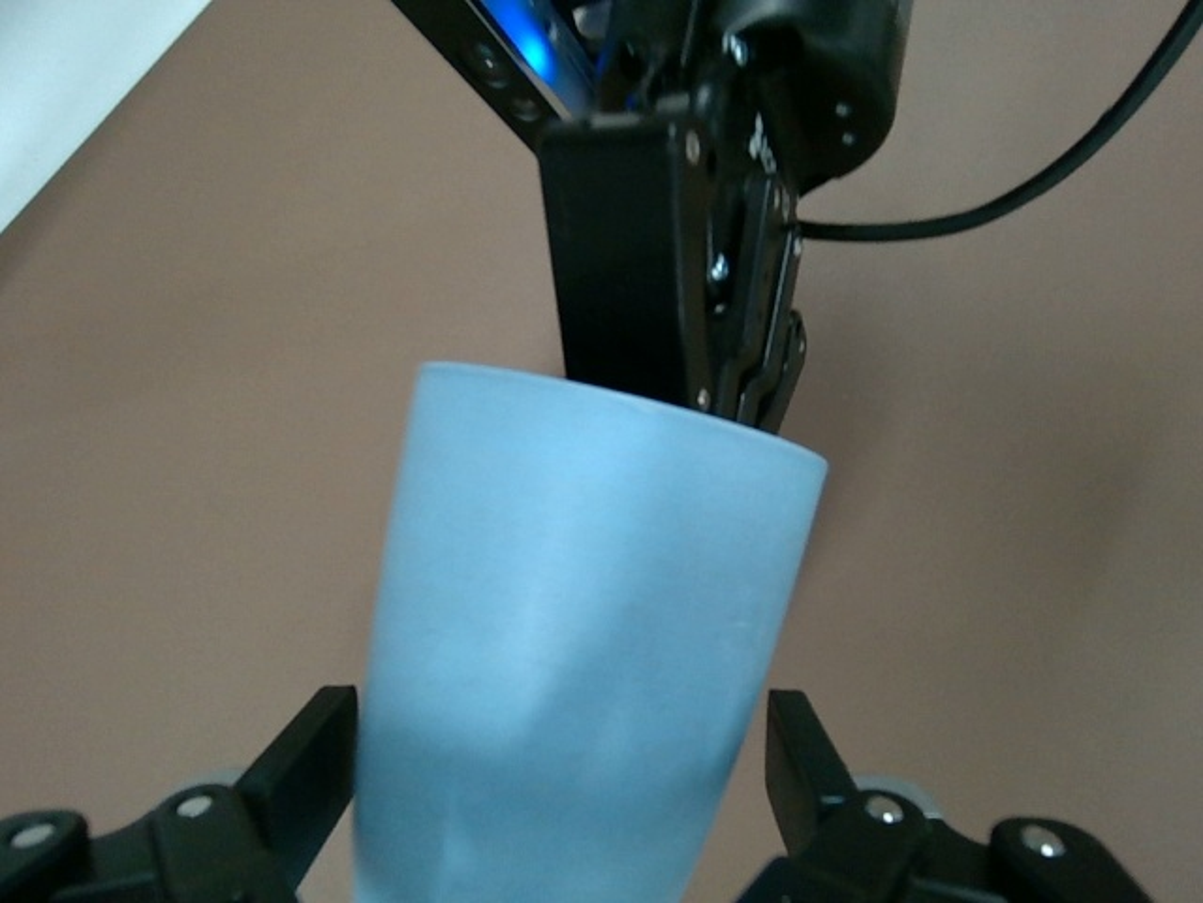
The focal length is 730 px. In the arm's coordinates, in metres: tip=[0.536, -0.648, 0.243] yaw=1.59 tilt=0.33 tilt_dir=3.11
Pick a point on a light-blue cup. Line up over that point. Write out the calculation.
Light-blue cup: pixel (594, 546)
Going straight down, the gripper lands at: (561, 735)
Error right in the image: about 0.008 m
Error up in the image: about 0.035 m
Image right, in the arm's axes = (cos(yaw), sin(yaw)) = (cos(1.59), sin(1.59)) = (-0.019, 1.000)
Image up, in the arm's axes = (-sin(yaw), cos(yaw)) = (-1.000, -0.019)
Move = error right * image right + error up * image up = 0.008 * (-0.019, 1.000) + 0.035 * (-1.000, -0.019) = (-0.035, 0.007) m
Target = tip + move = (0.536, -0.648) + (-0.035, 0.007) = (0.501, -0.641) m
Length of the move = sqrt((-0.035)^2 + 0.007^2) = 0.036 m
Lined up before moving (within 0.02 m)? 0.036 >= 0.02, so no
